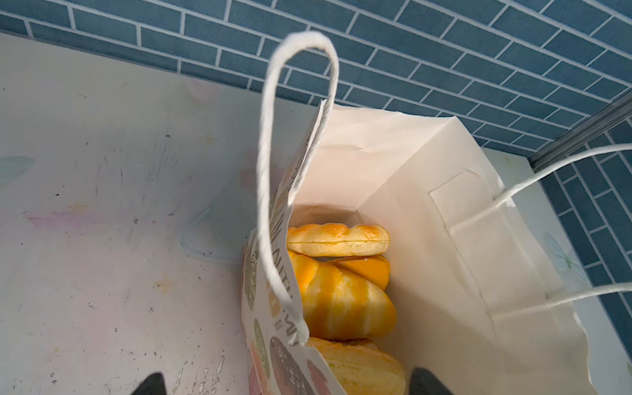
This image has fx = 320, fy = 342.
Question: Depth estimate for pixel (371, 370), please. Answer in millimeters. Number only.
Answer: 215

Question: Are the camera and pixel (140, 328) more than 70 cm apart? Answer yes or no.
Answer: no

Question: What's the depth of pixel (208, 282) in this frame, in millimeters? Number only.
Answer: 385

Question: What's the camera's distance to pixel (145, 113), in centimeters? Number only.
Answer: 46.2

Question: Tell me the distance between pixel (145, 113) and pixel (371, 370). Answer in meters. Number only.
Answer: 0.445

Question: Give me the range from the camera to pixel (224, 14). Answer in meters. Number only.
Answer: 0.467

